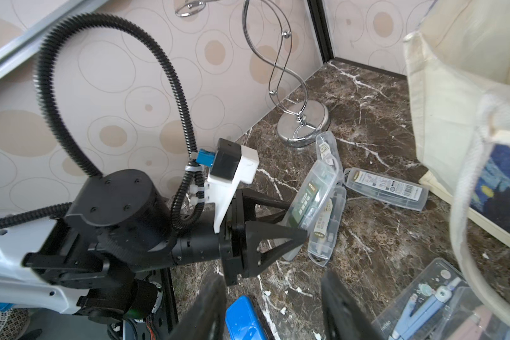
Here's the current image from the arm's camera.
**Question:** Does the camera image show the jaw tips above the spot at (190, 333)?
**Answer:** yes

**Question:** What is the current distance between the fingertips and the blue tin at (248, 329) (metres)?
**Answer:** about 0.313m

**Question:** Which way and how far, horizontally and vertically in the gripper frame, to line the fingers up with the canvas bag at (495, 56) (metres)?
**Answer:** right: 0.235m; up: 0.081m

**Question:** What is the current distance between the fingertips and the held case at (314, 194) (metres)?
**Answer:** about 0.168m

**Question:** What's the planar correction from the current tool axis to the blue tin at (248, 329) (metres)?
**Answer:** left: 0.039m; down: 0.284m

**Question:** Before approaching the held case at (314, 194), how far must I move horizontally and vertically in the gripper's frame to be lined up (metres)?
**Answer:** right: 0.049m; down: 0.058m

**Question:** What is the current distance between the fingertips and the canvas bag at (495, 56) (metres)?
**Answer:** about 0.311m

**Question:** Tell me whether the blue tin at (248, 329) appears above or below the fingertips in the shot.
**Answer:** below

